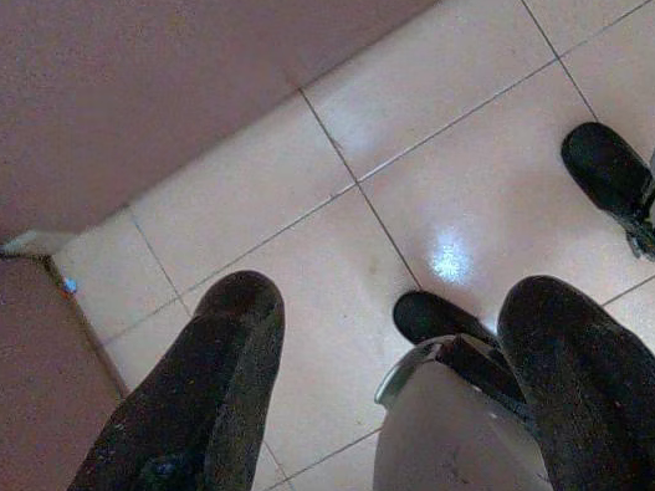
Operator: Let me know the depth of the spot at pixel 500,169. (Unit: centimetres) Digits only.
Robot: 61.9
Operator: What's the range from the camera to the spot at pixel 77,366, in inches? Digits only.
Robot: 25.2
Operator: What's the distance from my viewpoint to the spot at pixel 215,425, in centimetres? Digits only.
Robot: 6.3
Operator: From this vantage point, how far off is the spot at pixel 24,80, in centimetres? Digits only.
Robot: 36.5
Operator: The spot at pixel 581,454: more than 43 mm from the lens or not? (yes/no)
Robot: yes
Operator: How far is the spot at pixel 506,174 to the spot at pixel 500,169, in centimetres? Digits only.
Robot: 1.0
